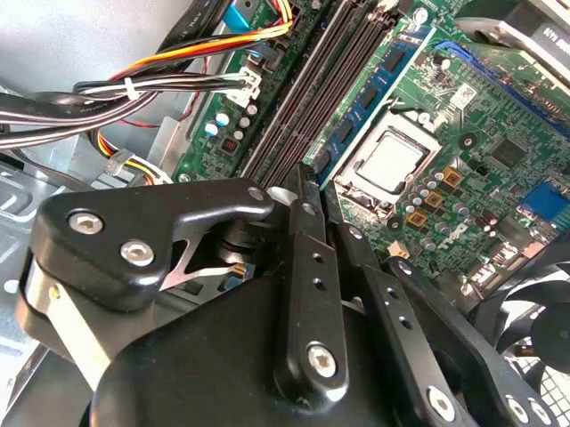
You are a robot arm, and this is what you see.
line length the surface at 526,320 to the surface at 36,371:
28.7 cm.
the surface at 139,217 camera depth:
8.3 cm.
distance between the surface at 76,197 and the surface at 385,158:
18.9 cm.
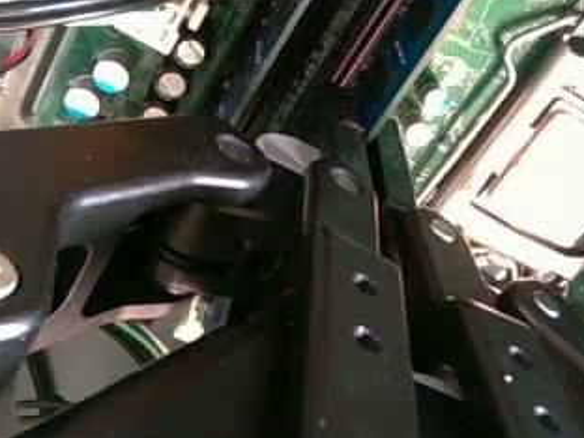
line length the surface at 17,152 to the surface at 81,347:
14.9 cm.
the surface at 81,347 camera depth:
22.9 cm.
distance between the surface at 315,334 and the surface at 300,403:
1.1 cm.
